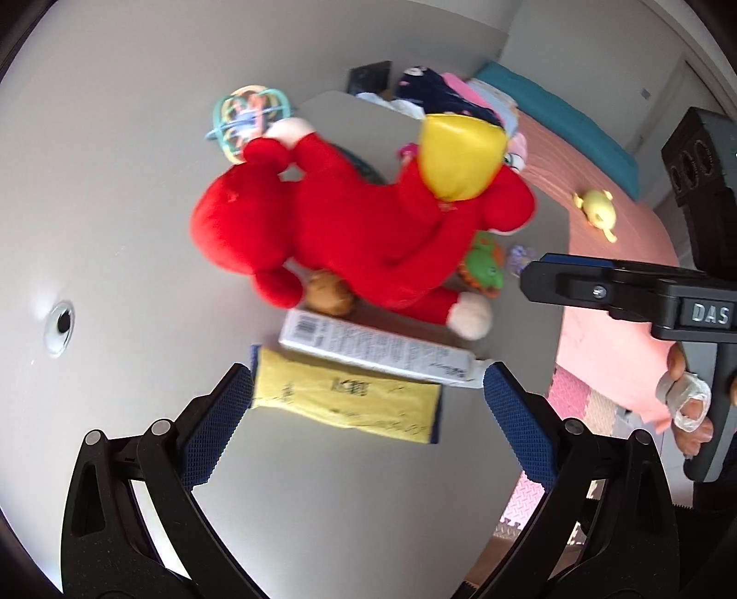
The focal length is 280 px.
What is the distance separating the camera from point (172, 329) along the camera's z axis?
0.646 feet

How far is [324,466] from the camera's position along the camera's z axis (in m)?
0.175

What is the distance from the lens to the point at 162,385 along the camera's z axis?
0.574ft

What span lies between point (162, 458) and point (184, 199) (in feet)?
0.989

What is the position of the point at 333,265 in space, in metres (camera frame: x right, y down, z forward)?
(-0.024, -0.021, 0.182)

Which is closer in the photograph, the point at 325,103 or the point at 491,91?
the point at 325,103

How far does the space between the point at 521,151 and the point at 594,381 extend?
909 millimetres

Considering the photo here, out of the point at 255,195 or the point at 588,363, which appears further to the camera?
the point at 588,363

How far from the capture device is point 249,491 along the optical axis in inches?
6.05

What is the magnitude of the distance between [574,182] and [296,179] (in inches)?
51.13

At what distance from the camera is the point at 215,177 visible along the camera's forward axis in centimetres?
28.1

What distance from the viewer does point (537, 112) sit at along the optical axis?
4.100 ft

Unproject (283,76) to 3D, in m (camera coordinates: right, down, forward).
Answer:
(-0.128, -0.327, 0.315)

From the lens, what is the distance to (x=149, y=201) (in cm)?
25.0

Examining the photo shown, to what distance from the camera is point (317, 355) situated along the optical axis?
7.72 inches

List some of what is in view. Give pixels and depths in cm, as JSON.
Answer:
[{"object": "pink bed", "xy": [606, 343], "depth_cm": 70.7}, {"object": "red plush toy", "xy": [359, 235], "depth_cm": 16.8}, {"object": "yellow flat packet", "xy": [346, 399], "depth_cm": 18.8}, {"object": "white printed box", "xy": [378, 353], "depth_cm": 19.9}]

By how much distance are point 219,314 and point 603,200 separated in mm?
1280

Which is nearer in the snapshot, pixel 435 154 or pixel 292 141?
pixel 435 154
